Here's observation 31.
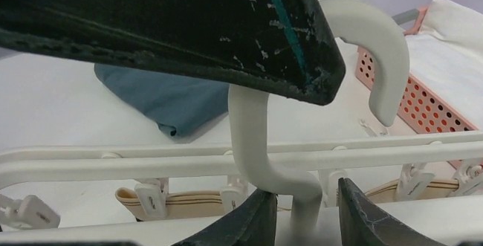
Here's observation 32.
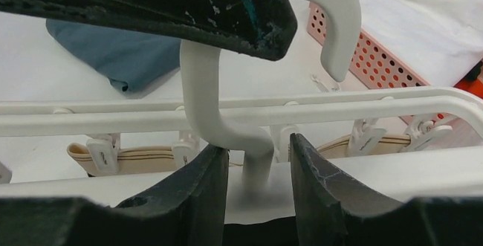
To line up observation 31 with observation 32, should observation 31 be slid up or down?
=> up
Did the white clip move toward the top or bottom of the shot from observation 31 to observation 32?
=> top
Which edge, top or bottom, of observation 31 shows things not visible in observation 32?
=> top
